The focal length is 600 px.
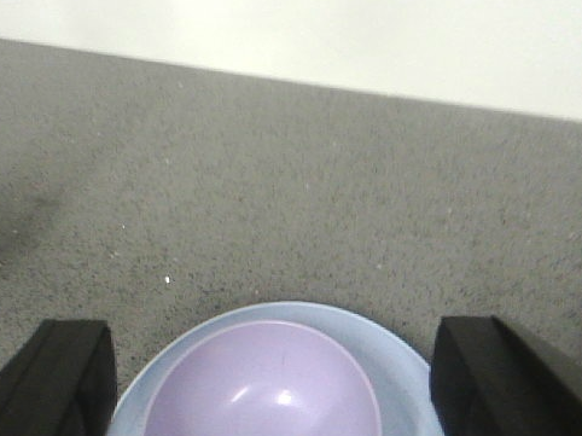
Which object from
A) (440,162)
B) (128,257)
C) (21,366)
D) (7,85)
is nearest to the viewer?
(21,366)

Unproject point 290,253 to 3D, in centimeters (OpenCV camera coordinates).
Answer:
(0.0, 2.9, 49.0)

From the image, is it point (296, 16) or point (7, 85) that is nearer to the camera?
point (296, 16)

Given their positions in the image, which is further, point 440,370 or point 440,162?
point 440,162

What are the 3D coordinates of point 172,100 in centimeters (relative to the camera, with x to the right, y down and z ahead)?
(-13.2, -13.0, 65.6)

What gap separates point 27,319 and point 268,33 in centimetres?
36.2

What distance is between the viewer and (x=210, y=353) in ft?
1.228

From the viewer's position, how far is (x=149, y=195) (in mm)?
556

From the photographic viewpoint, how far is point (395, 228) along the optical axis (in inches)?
19.51

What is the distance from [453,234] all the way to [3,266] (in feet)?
1.248

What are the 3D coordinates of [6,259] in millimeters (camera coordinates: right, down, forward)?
(-248, 36, 520)

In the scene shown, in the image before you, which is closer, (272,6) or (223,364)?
(223,364)

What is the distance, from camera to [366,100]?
2.024 ft

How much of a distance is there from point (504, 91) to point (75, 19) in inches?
19.78

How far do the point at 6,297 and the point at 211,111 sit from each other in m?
0.275

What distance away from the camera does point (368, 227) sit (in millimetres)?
499

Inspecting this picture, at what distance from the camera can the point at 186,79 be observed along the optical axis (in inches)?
26.87

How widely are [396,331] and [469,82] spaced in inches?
10.56

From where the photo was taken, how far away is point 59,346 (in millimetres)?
100

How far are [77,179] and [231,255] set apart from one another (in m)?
0.196

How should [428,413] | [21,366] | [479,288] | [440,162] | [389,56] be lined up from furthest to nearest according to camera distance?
1. [389,56]
2. [440,162]
3. [479,288]
4. [428,413]
5. [21,366]

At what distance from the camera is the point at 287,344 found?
37.6 centimetres

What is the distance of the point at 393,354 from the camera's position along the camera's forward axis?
39.0 cm
